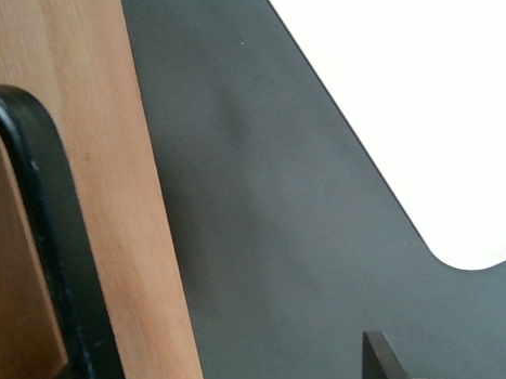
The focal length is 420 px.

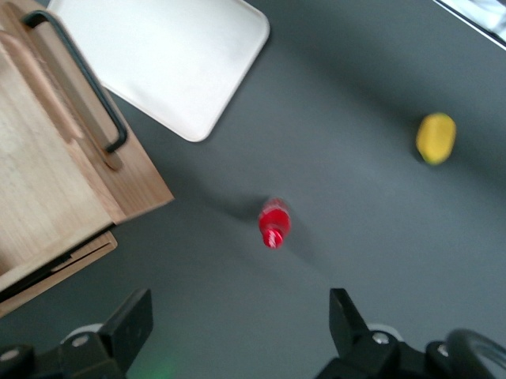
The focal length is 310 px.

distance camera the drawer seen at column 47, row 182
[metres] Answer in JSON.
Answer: {"answer_m": 0.401}
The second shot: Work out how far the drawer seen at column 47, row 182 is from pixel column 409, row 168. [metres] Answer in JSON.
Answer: {"answer_m": 0.595}
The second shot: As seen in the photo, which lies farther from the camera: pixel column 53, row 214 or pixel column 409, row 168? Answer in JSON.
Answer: {"answer": "pixel column 409, row 168"}
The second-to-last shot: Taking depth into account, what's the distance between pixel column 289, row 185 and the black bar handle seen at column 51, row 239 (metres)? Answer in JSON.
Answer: {"answer_m": 0.283}
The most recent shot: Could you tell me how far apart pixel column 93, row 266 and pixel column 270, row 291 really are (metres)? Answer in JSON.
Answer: {"answer_m": 0.390}
